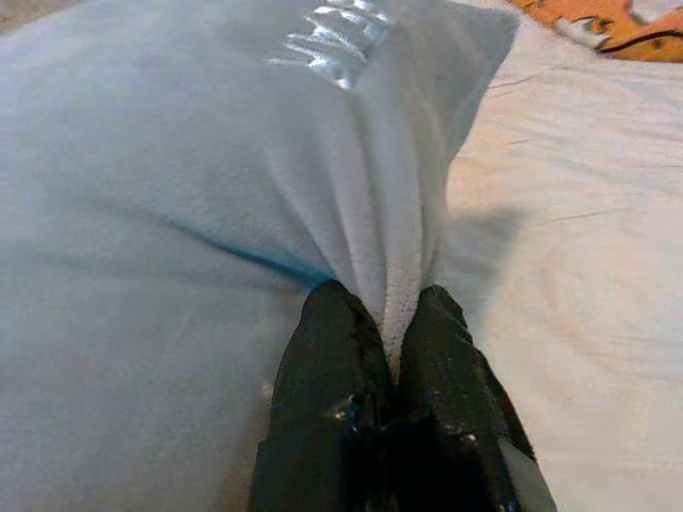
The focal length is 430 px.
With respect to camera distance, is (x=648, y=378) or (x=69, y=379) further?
(x=648, y=378)

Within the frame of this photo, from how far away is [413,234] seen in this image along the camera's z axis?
89mm

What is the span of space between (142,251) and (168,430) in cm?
3.9

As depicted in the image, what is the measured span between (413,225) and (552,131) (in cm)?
37.7

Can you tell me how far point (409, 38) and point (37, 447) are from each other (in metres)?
0.155

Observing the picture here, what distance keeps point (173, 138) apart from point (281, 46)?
52 millimetres

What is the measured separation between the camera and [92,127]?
109mm

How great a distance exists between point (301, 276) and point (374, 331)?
0.027 metres

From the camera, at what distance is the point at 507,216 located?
0.338 meters

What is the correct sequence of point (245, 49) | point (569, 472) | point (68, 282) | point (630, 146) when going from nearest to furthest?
point (68, 282)
point (245, 49)
point (569, 472)
point (630, 146)

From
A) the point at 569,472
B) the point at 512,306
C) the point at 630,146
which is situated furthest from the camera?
the point at 630,146

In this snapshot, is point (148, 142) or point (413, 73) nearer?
point (148, 142)

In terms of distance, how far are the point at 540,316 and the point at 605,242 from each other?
3.13 inches

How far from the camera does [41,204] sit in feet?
0.321

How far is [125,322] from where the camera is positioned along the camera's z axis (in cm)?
8.6

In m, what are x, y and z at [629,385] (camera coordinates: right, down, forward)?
(0.151, 0.070, 0.227)

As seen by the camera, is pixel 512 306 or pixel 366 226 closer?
pixel 366 226

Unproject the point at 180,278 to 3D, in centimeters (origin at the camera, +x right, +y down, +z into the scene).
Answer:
(-3.6, 0.6, 9.5)

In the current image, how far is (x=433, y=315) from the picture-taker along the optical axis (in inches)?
3.01

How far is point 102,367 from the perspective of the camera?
8.0cm

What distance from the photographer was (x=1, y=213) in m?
0.096

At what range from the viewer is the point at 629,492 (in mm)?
196

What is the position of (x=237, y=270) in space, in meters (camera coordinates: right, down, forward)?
(-0.024, 0.004, 0.099)
